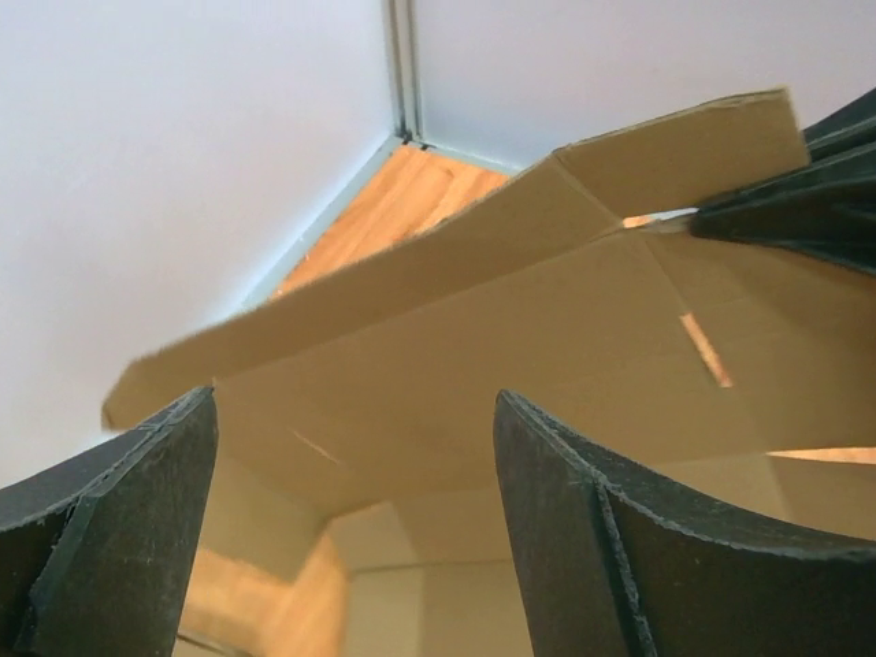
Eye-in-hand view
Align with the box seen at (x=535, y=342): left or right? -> From what I can see, right.
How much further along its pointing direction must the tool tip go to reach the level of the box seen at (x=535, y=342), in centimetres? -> The box seen at (x=535, y=342) is 8.2 cm ahead.
